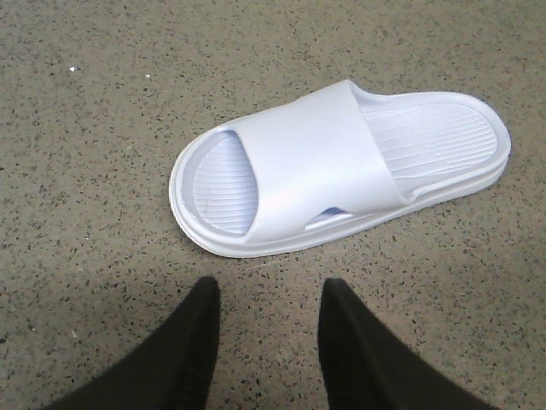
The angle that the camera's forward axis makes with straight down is 26 deg.
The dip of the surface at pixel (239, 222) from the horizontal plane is 13 deg.
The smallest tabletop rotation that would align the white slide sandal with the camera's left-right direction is 17 deg.
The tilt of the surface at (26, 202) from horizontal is 0 deg.
